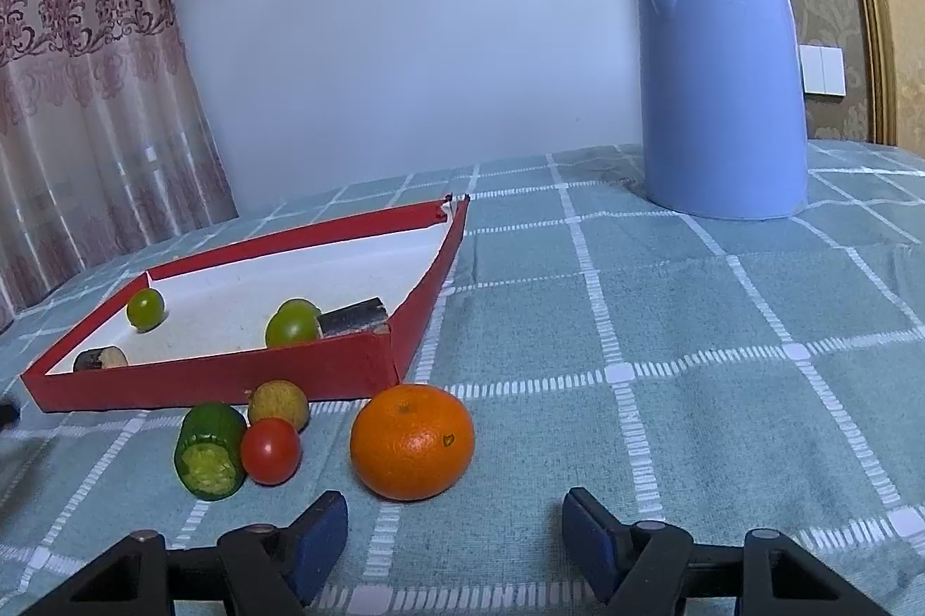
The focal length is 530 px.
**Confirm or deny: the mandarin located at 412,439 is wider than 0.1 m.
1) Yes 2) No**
2

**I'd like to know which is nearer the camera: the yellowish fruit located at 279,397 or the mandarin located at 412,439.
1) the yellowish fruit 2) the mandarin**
2

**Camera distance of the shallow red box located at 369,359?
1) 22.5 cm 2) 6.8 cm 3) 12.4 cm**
1

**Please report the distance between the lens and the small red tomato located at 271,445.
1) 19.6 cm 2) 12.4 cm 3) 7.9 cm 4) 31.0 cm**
1

